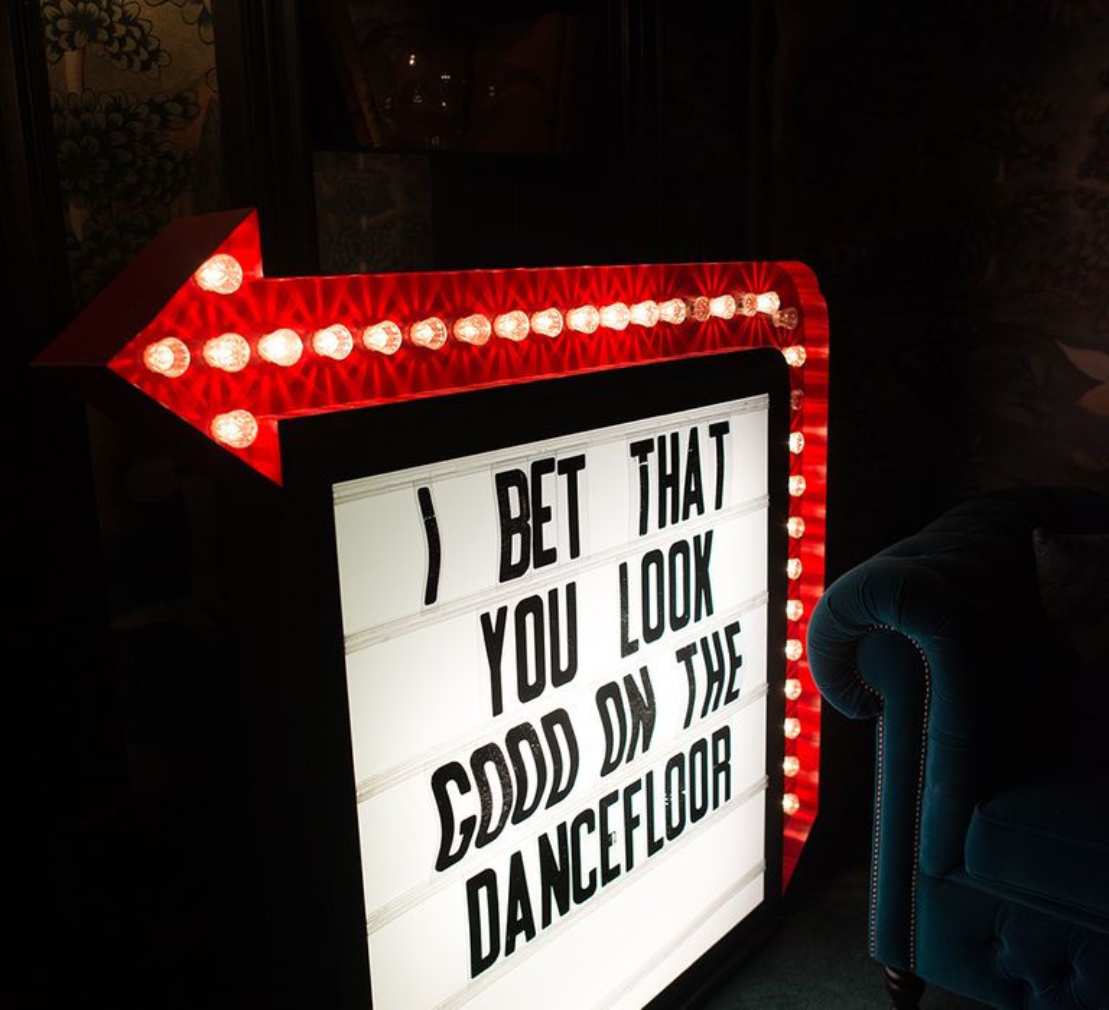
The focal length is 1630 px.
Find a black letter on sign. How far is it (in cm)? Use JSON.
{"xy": [431, 544], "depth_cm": 173.0}
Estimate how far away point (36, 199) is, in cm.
181.7
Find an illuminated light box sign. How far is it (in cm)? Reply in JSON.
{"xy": [506, 587], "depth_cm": 183.7}
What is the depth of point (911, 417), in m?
2.969
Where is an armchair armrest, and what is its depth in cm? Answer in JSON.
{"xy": [942, 684], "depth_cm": 215.5}
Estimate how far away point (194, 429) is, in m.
1.487
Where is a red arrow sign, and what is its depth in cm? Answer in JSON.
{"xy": [441, 349], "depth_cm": 173.5}
